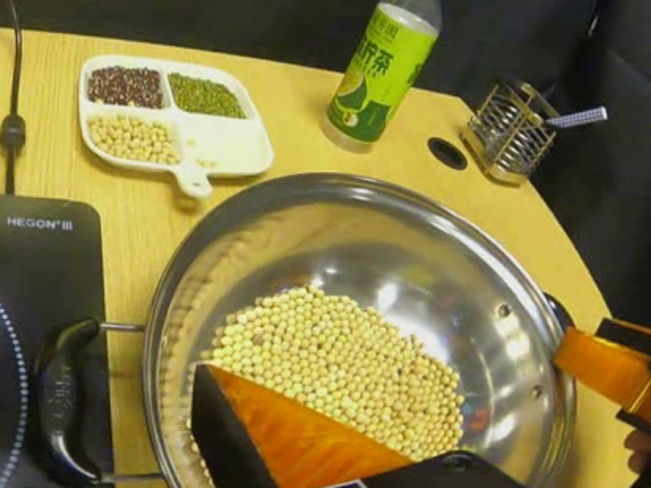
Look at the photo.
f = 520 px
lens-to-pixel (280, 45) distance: 70.1 cm
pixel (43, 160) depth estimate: 31.3 cm
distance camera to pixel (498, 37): 88.8 cm
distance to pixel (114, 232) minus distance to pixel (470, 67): -61.5 cm
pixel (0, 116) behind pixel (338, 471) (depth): 21.3 cm
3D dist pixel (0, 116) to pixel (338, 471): 37.4 cm
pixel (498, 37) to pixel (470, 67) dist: 9.3 cm
